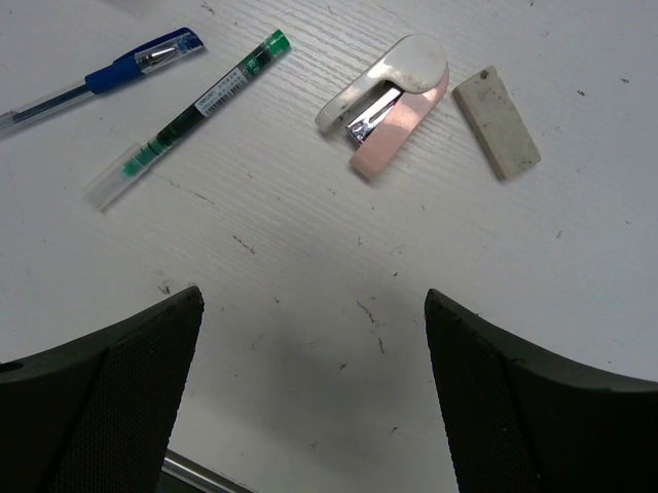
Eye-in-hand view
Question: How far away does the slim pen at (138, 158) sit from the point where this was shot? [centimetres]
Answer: About 21.7 centimetres

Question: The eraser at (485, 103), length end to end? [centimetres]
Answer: About 5.3 centimetres

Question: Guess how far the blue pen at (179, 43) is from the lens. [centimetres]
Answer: About 20.7 centimetres

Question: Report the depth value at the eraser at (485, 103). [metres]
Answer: About 0.198 metres

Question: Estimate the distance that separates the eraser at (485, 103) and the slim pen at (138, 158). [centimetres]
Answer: About 18.3 centimetres

